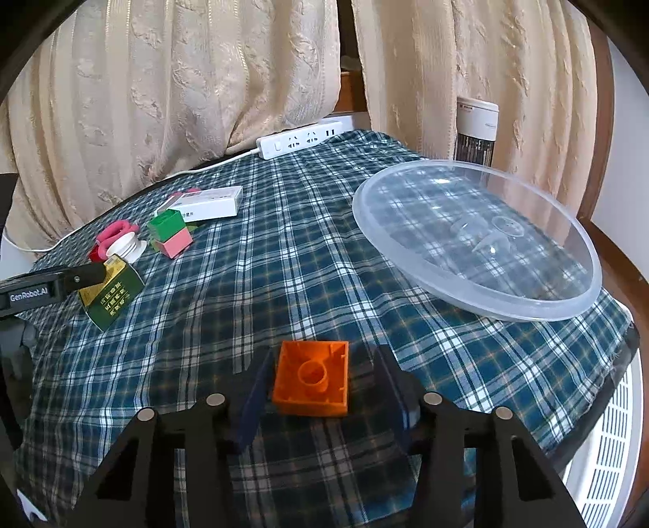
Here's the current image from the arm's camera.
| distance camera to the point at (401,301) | 14.9 cm |
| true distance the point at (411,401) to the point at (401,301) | 8.3 cm |
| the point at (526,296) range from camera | 13.9 cm |
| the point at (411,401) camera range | 7.3 cm |
